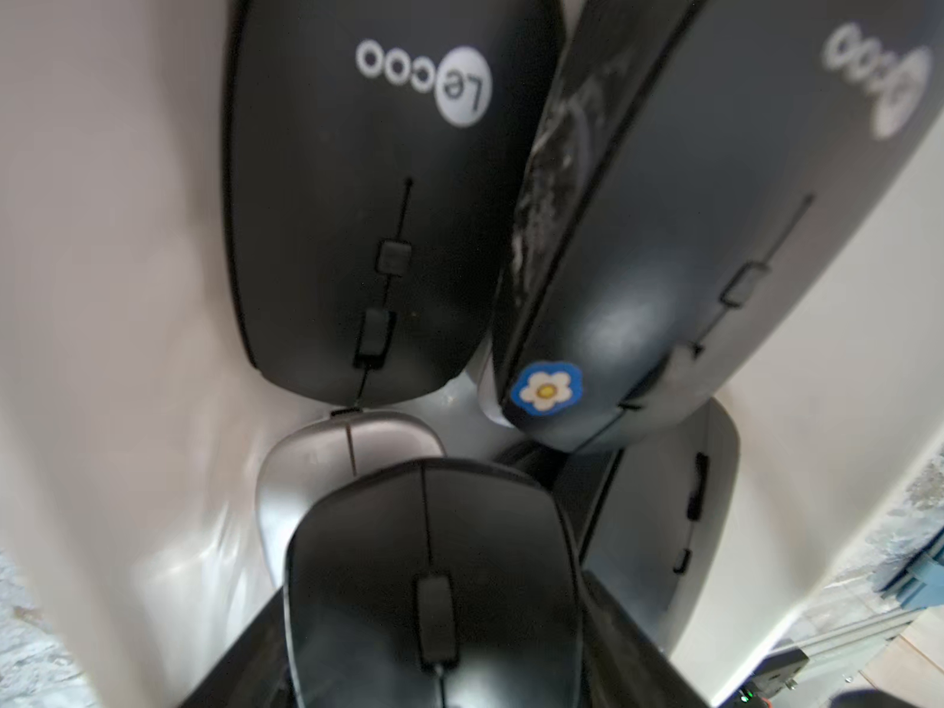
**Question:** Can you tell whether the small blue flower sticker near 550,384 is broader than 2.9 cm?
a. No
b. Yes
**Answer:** a

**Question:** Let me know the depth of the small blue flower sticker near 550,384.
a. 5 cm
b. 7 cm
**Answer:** b

